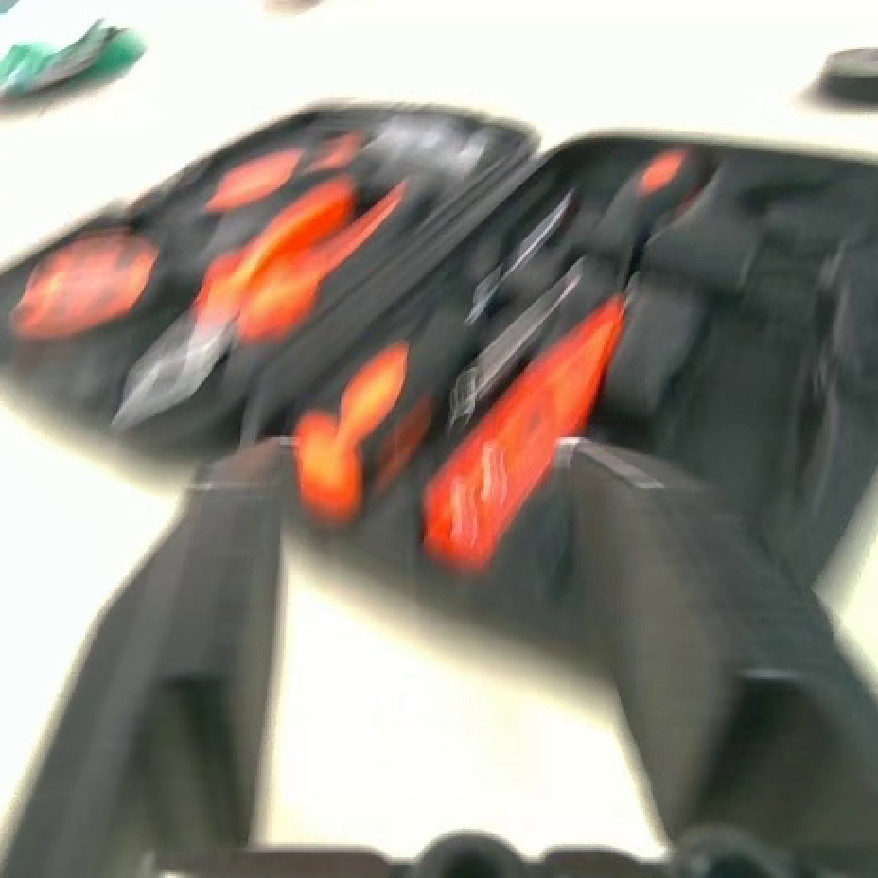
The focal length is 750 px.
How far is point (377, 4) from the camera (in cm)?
64.9
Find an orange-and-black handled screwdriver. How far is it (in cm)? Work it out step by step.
Pixel: (364, 432)
Endpoints: (351, 375), (421, 442)
Apparent size = sqrt((421 - 351)**2 + (442 - 375)**2) = 97 px
Actual size ~ 2.7 cm
Depth = focal length * actual size / apparent size = 750 * 2.7 / 97 = 20.9 cm
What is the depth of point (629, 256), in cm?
25.2
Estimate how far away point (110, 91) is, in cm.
53.7
